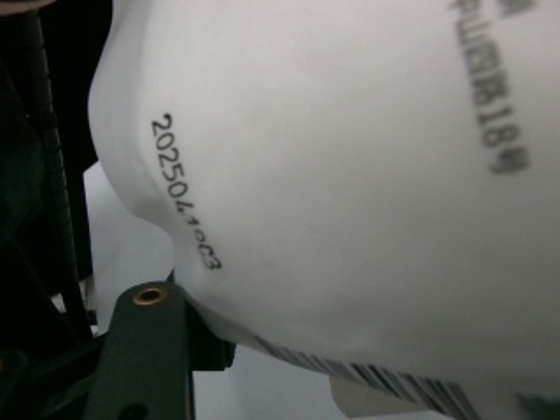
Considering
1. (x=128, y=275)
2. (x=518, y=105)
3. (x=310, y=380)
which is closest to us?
(x=518, y=105)

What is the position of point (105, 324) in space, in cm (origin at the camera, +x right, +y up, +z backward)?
(-10.1, -6.7, -22.6)

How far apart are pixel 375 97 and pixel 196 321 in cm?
6.2

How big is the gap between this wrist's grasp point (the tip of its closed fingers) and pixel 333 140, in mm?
65

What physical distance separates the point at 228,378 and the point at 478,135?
0.152m

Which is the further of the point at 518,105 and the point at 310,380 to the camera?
the point at 310,380

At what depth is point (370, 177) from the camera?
4.8 centimetres

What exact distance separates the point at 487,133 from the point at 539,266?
1.7 cm

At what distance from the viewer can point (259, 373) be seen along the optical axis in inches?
6.19

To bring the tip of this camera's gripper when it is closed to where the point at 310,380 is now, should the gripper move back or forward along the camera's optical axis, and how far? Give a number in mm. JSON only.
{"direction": "forward", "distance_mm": 34}

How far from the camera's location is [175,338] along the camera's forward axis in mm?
70

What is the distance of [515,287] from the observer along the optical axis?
0.146 feet

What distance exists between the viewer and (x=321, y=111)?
49 millimetres

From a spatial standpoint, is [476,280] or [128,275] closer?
[476,280]

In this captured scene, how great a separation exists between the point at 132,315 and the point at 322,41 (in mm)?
62

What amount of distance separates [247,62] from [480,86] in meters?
0.031

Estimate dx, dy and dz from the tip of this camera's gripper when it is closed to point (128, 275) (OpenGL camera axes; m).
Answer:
(-0.109, -0.035, -0.132)

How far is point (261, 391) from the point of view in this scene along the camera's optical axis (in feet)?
0.499

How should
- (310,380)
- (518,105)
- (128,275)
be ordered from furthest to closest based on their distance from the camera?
(128,275) → (310,380) → (518,105)

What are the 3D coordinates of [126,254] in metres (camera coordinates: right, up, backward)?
(-0.103, -0.030, -0.260)

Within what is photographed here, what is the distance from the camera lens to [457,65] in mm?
42

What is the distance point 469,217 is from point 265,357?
0.445 feet

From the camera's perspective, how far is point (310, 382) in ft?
0.476

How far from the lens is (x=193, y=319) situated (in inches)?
3.34

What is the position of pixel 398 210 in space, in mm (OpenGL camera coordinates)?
(15, 0, -47)

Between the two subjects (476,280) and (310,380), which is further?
(310,380)
